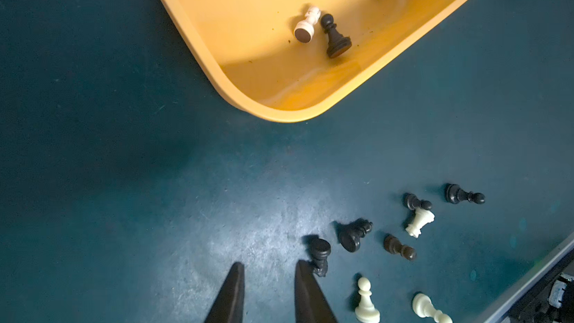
Operator: If the image were rotated a full 360 degrees, which side would the small brown pawn near 393,245 be on, right or left?
Robot: right
Operator: Coming at the dark pawn near 339,44 from the side nearest the gripper: is that from the left or right in the image?
Robot: left
Operator: If your eyes travel up the frame, which of the small brown pawn near 393,245 or the dark pawn near 339,44 is the final one they meet?
Robot: the dark pawn
